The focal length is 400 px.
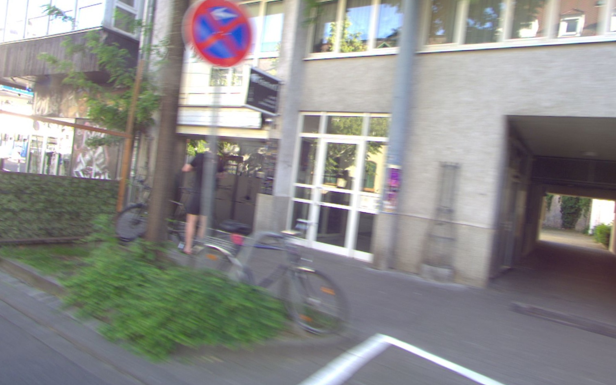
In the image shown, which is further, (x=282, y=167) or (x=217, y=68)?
(x=282, y=167)

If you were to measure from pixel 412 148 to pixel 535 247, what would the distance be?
10332 millimetres

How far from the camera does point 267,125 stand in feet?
29.4

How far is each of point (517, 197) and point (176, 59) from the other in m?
7.37

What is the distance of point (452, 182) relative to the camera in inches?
276

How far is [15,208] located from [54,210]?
0.48m

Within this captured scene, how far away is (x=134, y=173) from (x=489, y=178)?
919cm

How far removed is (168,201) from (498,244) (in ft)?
19.2

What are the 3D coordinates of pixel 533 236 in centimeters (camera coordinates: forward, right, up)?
(1364, 795, -147)

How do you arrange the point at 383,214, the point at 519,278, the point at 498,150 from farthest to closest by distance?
the point at 519,278 > the point at 383,214 > the point at 498,150

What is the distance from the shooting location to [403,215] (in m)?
7.59

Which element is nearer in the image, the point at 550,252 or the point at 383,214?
the point at 383,214

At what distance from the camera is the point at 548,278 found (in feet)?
27.7

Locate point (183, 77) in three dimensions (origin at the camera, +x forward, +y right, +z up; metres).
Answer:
(4.69, -1.40, 1.26)

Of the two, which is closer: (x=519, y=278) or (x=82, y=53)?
(x=519, y=278)

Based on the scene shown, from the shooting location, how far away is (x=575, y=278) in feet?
28.9

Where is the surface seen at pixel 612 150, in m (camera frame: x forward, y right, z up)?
(8.33, 6.65, 0.89)

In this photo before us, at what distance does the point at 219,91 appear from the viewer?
33.4ft

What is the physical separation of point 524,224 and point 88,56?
12601 mm

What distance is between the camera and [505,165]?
7.23m

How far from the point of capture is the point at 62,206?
6.24m

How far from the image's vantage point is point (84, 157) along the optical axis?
42.7ft

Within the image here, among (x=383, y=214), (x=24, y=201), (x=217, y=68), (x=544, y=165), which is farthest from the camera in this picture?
(x=544, y=165)
